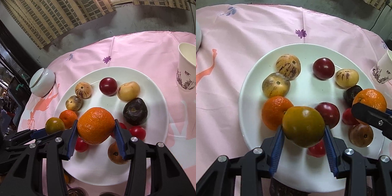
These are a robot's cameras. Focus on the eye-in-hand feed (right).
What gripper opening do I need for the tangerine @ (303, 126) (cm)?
3.9 cm

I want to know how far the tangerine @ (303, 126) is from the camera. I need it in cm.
10.1 cm

